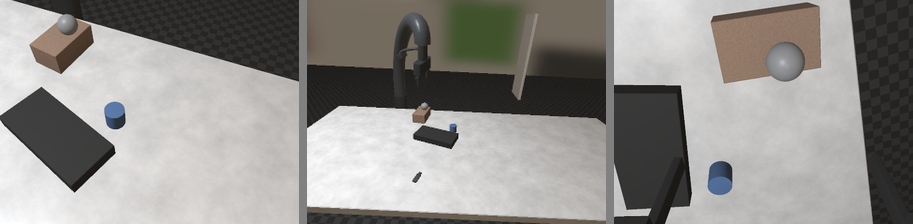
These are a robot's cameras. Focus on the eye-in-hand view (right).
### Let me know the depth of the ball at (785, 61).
10.3 in

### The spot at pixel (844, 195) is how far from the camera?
19.5 in

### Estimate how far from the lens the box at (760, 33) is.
11.3 in

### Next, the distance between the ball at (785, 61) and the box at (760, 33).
2.0 in

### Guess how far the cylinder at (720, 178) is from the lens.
15.5 in

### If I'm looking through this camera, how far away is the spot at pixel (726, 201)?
18.4 in

